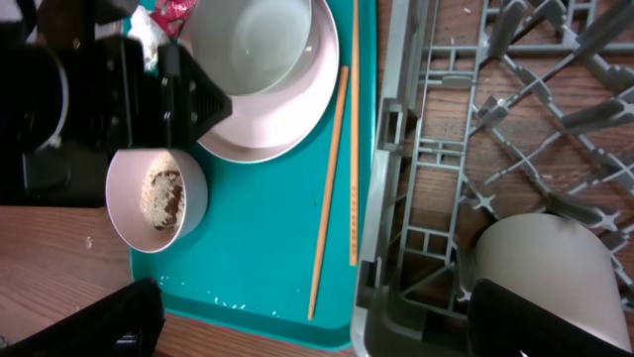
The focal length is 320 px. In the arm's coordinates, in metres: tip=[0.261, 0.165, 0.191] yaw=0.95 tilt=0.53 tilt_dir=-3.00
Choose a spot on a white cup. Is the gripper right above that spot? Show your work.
White cup: pixel (540, 268)
Going straight down, the gripper lands at: (378, 229)
Gap right in the picture ≈ 0.085 m
Gap up in the picture ≈ -0.018 m
Picture right, in the arm's axes = (cos(yaw), sin(yaw)) = (cos(0.95), sin(0.95)) = (0.582, 0.813)
Picture up, in the arm's axes = (-sin(yaw), cos(yaw)) = (-0.813, 0.582)
Move = gap right · picture right + gap up · picture up = 0.085 · (0.582, 0.813) + (-0.018) · (-0.813, 0.582) = (0.064, 0.059) m
Goal = tip + move = (0.261, 0.165) + (0.064, 0.059) = (0.325, 0.224) m
Distance to move = √(0.064² + 0.059²) = 0.087 m
Lined up (within 0.02 m)? 0.087 ≥ 0.02, so no
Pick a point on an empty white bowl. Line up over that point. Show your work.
Empty white bowl: pixel (252, 45)
Going straight down, the gripper lands at: (378, 229)
Gap right in the picture ≈ -0.150 m
Gap up in the picture ≈ 0.155 m
Picture right, in the arm's axes = (cos(yaw), sin(yaw)) = (cos(0.95), sin(0.95)) = (0.582, 0.813)
Picture up, in the arm's axes = (-sin(yaw), cos(yaw)) = (-0.813, 0.582)
Move = gap right · picture right + gap up · picture up = -0.150 · (0.582, 0.813) + 0.155 · (-0.813, 0.582) = (-0.213, -0.032) m
Goal = tip + move = (0.261, 0.165) + (-0.213, -0.032) = (0.048, 0.133) m
Distance to move = √((-0.213)² + (-0.032)²) = 0.215 m
Lined up to begin with (within 0.02 m)? 0.215 ≥ 0.02, so no
